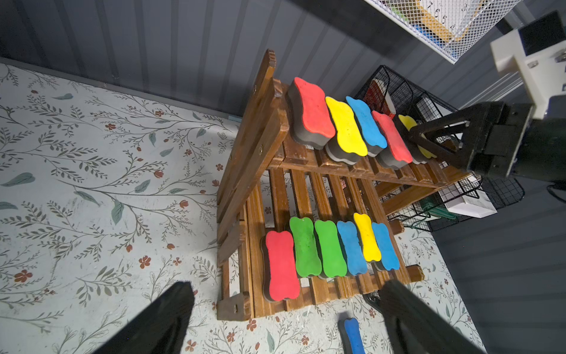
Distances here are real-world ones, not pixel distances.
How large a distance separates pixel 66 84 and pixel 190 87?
8.70 inches

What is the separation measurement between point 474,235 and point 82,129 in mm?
1037

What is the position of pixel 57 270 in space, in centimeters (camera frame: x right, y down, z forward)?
(-30.2, 11.7, 27.0)

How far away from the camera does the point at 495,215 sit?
59.3cm

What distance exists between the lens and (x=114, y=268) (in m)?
0.29

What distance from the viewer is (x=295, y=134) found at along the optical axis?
7.30 inches

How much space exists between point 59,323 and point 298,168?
13.67 inches

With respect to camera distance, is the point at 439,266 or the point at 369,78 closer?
the point at 369,78

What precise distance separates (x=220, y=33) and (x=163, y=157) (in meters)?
0.26

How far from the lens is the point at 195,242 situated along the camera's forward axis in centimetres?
35.6

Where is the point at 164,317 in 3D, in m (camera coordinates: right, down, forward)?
(-0.044, 0.049, 0.075)

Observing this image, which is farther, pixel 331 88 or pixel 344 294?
pixel 331 88

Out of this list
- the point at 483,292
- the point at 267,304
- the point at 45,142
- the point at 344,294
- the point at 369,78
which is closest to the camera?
the point at 267,304

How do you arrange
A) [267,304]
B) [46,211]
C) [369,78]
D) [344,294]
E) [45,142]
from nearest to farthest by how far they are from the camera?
[267,304] < [344,294] < [46,211] < [45,142] < [369,78]

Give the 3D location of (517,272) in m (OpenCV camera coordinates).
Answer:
(0.640, 0.244, 0.542)

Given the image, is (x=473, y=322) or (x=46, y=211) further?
(x=473, y=322)

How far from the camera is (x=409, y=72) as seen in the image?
535mm

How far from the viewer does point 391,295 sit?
0.09 m

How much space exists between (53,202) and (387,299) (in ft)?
1.46

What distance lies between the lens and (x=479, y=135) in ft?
0.64

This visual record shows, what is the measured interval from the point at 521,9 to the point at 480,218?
0.51 meters

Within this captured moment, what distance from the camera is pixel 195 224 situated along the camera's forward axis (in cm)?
37.2

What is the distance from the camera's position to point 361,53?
0.47 m
